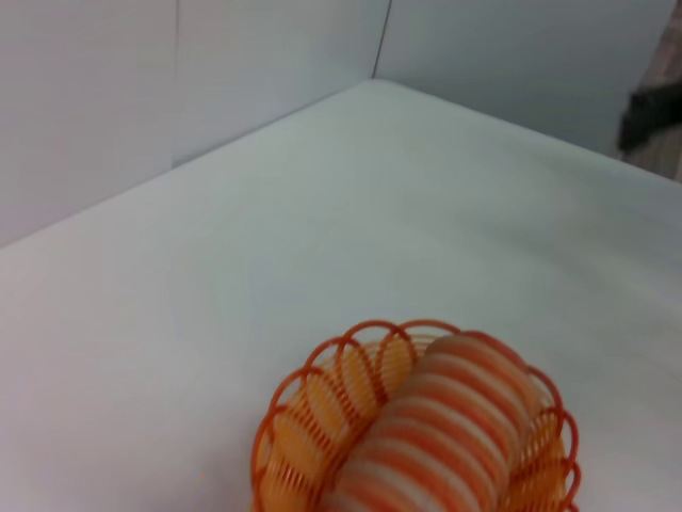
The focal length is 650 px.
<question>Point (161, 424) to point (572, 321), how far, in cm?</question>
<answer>29.0 centimetres</answer>
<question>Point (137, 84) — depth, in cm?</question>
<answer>46.1 centimetres</answer>
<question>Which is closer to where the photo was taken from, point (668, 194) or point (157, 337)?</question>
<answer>point (157, 337)</answer>
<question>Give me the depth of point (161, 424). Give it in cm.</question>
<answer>32.1 centimetres</answer>
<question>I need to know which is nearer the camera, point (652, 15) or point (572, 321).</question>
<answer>point (572, 321)</answer>
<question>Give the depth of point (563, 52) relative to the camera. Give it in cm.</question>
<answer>79.4 centimetres</answer>
